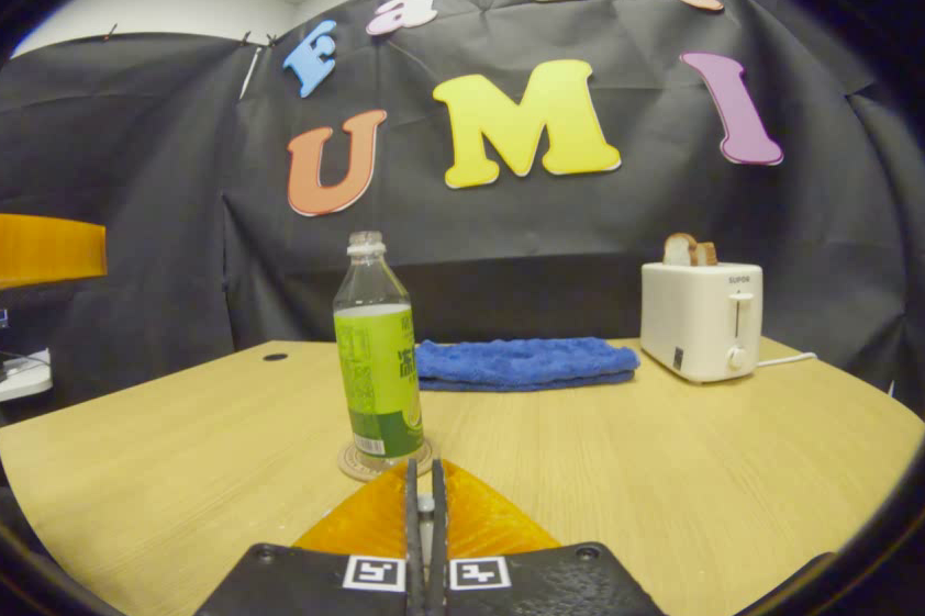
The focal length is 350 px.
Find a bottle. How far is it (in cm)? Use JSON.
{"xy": [374, 326], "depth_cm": 23.6}
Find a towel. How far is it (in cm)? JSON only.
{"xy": [520, 365], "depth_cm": 45.7}
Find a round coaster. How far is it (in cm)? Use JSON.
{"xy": [354, 467], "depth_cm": 25.6}
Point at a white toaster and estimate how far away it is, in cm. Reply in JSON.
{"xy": [701, 299], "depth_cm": 31.3}
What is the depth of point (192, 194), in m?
0.809
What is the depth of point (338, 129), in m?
0.767
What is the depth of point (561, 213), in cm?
56.7
